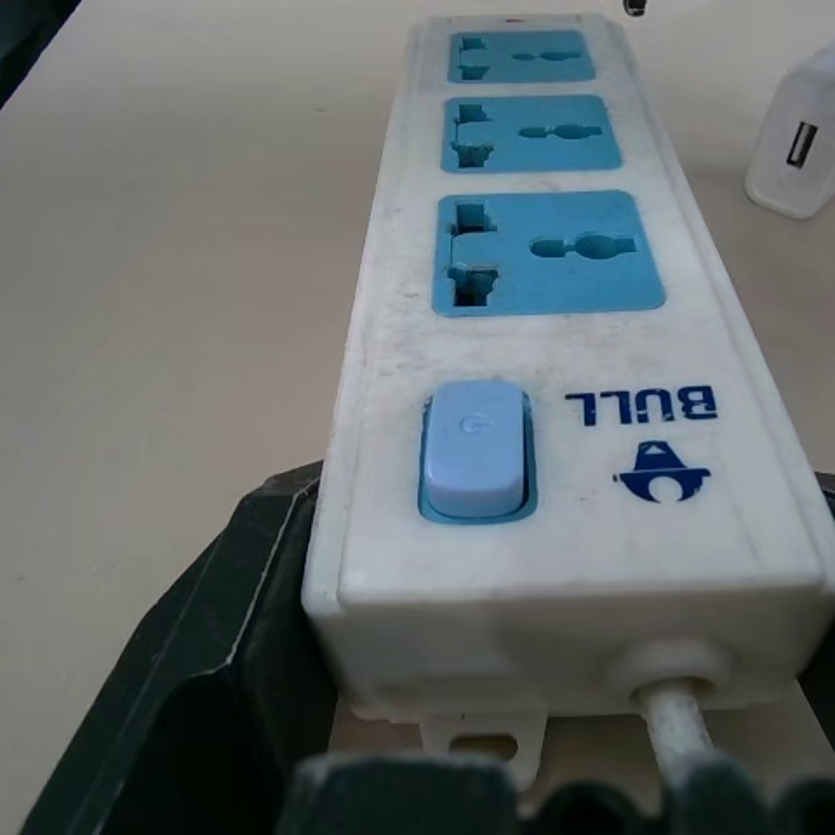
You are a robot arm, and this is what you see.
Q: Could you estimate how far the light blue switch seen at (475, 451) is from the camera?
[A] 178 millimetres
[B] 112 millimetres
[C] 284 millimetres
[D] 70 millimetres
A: D
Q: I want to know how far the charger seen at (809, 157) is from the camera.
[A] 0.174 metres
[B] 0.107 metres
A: A
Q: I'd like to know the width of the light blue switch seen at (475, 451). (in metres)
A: 0.011 metres.
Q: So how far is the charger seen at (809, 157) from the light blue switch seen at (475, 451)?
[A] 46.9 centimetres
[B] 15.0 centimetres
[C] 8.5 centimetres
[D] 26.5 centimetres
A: B
